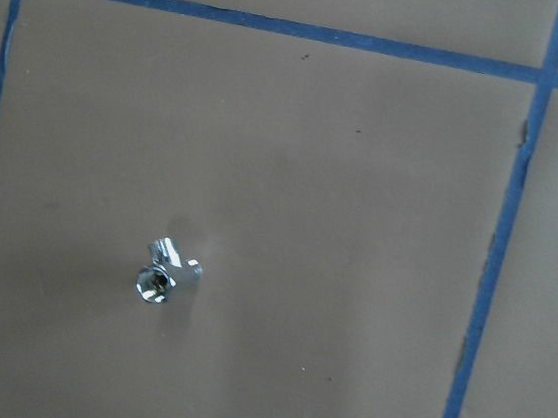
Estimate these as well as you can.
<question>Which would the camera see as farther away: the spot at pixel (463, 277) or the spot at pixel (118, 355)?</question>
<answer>The spot at pixel (118, 355)</answer>
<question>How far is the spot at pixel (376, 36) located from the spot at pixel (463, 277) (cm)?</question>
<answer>17.5 centimeters</answer>
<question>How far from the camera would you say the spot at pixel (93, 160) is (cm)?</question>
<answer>37.0 centimeters</answer>
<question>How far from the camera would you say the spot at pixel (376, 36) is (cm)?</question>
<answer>32.3 centimeters</answer>
